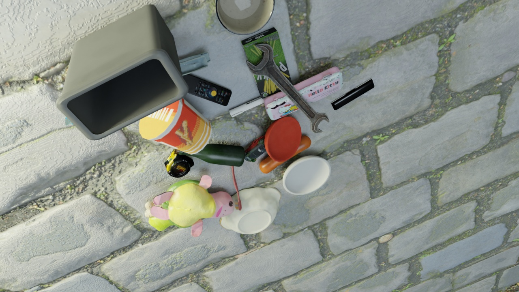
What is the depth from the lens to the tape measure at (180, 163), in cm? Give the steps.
Opposite edges: (185, 155), (171, 176)
Physical size across the view ~ 6.7 cm
Apparent size = sqrt((185 - 171)**2 + (176 - 155)**2) = 25 px
Focal length ~ 370 px
Depth = focal length * physical size / apparent size = 370 * 6.7 / 25 = 99.2 cm
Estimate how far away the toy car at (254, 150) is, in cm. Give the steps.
Opposite edges: (244, 159), (264, 142)
Physical size across the view ~ 7.0 cm
Apparent size = sqrt((264 - 244)**2 + (159 - 142)**2) = 26 px
Depth = focal length * physical size / apparent size = 370 * 7.0 / 26 = 99.6 cm
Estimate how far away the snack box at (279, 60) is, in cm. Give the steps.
Opposite edges: (257, 33), (278, 91)
Physical size across the view ~ 14.1 cm
Apparent size = sqrt((278 - 257)**2 + (91 - 33)**2) = 62 px
Depth = focal length * physical size / apparent size = 370 * 14.1 / 62 = 84.1 cm
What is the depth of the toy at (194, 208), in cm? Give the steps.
Opposite edges: (148, 223), (211, 179)
Physical size across the view ~ 21.4 cm
Apparent size = sqrt((211 - 148)**2 + (223 - 179)**2) = 77 px
Depth = focal length * physical size / apparent size = 370 * 21.4 / 77 = 102.8 cm
